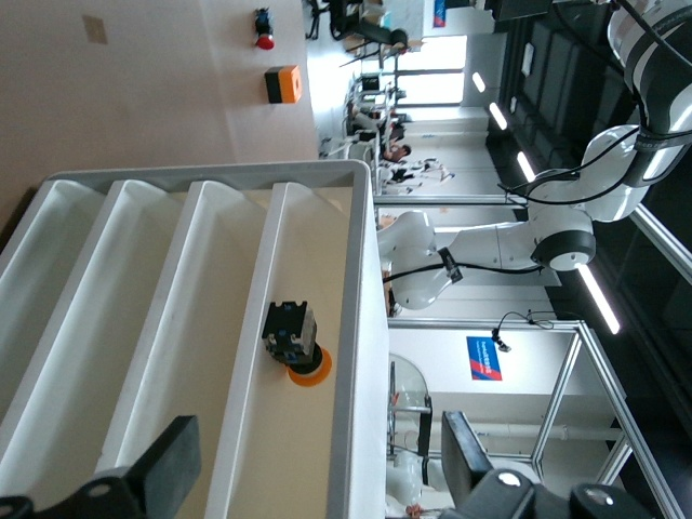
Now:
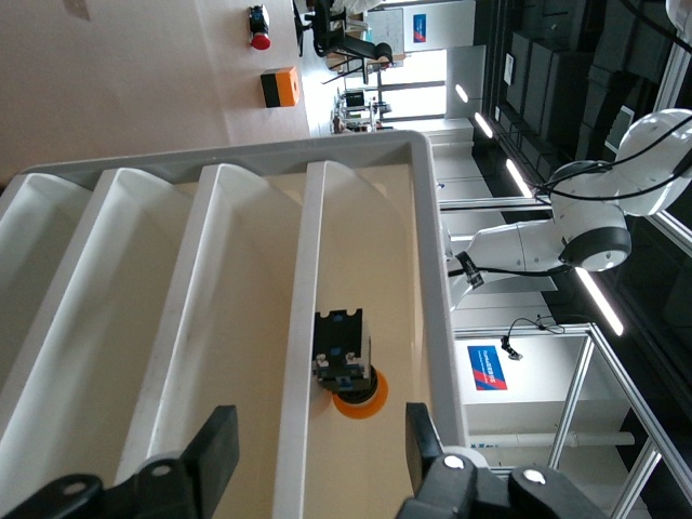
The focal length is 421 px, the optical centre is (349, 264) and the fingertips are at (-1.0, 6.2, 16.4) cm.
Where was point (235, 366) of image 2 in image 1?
[210, 339]
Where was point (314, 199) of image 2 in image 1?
[274, 214]
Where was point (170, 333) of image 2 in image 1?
[157, 312]
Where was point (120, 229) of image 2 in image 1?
[126, 227]
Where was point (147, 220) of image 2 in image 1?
[148, 219]
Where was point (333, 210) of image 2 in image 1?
[297, 219]
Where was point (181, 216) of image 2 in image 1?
[174, 218]
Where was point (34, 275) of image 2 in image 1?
[58, 259]
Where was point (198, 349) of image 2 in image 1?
[181, 324]
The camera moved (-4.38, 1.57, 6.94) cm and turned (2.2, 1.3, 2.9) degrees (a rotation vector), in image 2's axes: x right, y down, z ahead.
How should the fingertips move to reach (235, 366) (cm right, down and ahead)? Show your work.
In image 1: (210, 339)
Lens distortion: small
Without the rotation = (210, 339) rotated by (-2.2, -1.3, -2.9) degrees = (203, 364)
Parallax in x = 203 − 235 = -32 px
Pixels from centre = 203 − 349 = -146 px
Depth = (focal length × move right − pixels from centre × move ahead) ÷ parallax = (421 × (-4.38) − (-146) × 6.94) ÷ (-32) = (-1843.98 − (-1013.24)) ÷ (-32) = -830.74 ÷ (-32) = 26.0 cm
Right of the camera = (x − centre x) × depth ÷ focal length = (235 − 349) × 26.0 ÷ 421 = -7.0 cm
Down from the camera = (y − centre y) × depth ÷ focal length = (366 − 264) × 26.0 ÷ 421 = 6.3 cm
From the fingertips = (right, down, depth) − fingertips = (-7.0, 6.3, 26.0) − (-1.0, 6.2, 16.4) = (-6.0, 0.1, 9.6) cm
Is that point where the fingertips would close? no
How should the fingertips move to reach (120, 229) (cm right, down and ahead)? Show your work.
In image 1: (126, 227)
Lens distortion: small
Without the rotation = (126, 227) rotated by (-2.2, -1.3, -2.9) degrees = (113, 255)
Parallax in y = 255 − 229 = 26 px
Pixels from centre = 255 − 264 = -9 px
Depth = (focal length × move down − pixels from centre × move ahead) ÷ parallax = (421 × 1.57 − (-9) × 6.94) ÷ 26 = (660.97 − (-62.46)) ÷ 26 = 723.43 ÷ 26 = 27.8 cm
Right of the camera ≈ -15.3 cm
Down from the camera ≈ -2.3 cm
From the fingertips = (right, down, depth) − fingertips = (-15.3, -2.3, 27.8) − (-1.0, 6.2, 16.4) = (-14.3, -8.5, 11.4) cm
Is that point where the fingertips would close? no
